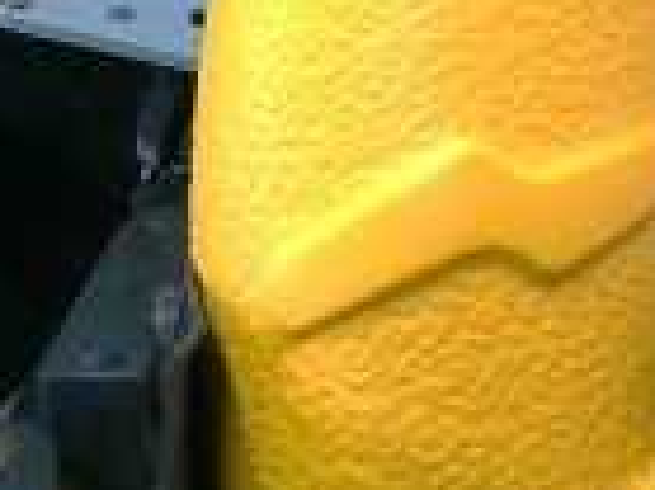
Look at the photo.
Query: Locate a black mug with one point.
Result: not in this picture
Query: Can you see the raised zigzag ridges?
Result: yes
